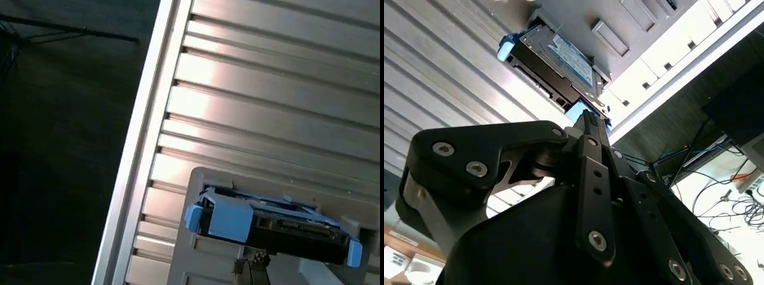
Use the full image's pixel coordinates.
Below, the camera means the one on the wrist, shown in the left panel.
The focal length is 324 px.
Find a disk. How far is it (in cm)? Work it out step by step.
Position in the image: (273, 222)
Endpoints: (189, 206), (362, 247)
Span in pixels = sqrt((362 - 189)**2 + (247 - 206)**2) = 178 px
Real span ~ 11.4 cm
Depth = focal length * real span / span in pixels = 324 * 11.4 / 178 = 20.8 cm
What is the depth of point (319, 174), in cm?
36.8
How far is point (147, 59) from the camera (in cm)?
36.6
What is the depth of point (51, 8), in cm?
114.9
